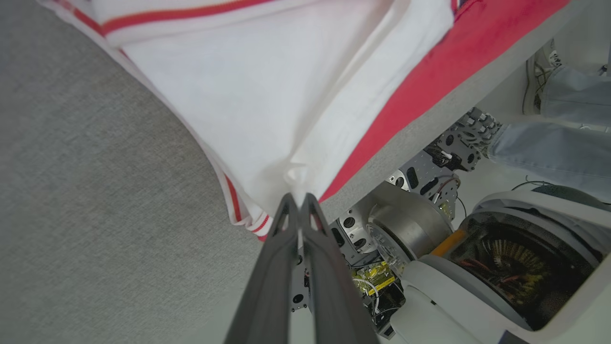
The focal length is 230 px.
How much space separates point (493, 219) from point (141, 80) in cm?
39.7

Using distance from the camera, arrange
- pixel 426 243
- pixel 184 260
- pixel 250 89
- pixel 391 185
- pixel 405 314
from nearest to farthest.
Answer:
pixel 250 89 → pixel 184 260 → pixel 405 314 → pixel 426 243 → pixel 391 185

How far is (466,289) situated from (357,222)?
30.9 cm

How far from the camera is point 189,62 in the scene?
106mm

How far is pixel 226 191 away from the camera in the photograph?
0.15 m

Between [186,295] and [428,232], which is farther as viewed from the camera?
[428,232]

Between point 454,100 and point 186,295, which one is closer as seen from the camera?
point 186,295

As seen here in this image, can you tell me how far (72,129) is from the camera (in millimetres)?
109

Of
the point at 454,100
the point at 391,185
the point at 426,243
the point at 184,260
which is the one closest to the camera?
the point at 184,260

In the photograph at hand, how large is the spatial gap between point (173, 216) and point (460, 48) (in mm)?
253

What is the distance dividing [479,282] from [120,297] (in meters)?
0.34

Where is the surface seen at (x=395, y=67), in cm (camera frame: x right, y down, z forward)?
(4.9, -6.4, 12.8)

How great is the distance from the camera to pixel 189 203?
0.15 metres

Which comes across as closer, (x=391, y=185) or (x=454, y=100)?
(x=454, y=100)

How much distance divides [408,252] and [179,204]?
1.297ft

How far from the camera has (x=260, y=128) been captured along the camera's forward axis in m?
0.12

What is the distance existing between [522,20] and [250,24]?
251mm

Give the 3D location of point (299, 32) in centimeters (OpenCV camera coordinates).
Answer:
(-0.4, -7.7, 11.7)

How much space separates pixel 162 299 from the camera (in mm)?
171

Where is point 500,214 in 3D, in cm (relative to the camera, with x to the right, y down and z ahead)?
(25.5, 4.2, 30.1)

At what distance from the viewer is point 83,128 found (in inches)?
4.37

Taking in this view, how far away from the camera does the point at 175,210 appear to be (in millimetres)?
147

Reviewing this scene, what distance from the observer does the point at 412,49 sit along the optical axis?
0.13m
